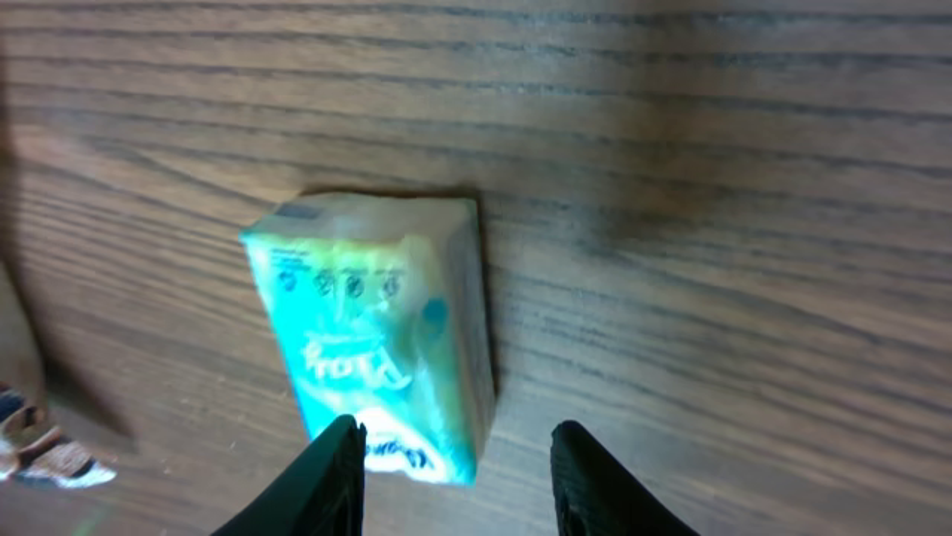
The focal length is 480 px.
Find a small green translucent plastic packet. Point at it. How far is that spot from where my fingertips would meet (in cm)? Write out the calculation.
Where the fingertips would meet: at (470, 443), depth: about 9.5 cm
Small green translucent plastic packet: at (365, 259), depth: about 10.0 cm
Forward = object depth - fingertip depth = 10.0 - 9.5 = 0.5 cm
Right of the fingertips: about -2.2 cm
Down from the fingertips: about -3.6 cm
Straight-line distance = sqrt(forward^2 + right^2 + down^2) = sqrt(0.5^2 + (-2.2)^2 + (-3.6)^2) = 4.2 cm
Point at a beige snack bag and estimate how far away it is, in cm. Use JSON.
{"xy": [45, 459], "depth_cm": 19.0}
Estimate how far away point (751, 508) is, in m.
0.139
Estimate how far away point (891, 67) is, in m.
0.083
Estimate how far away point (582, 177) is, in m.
0.107
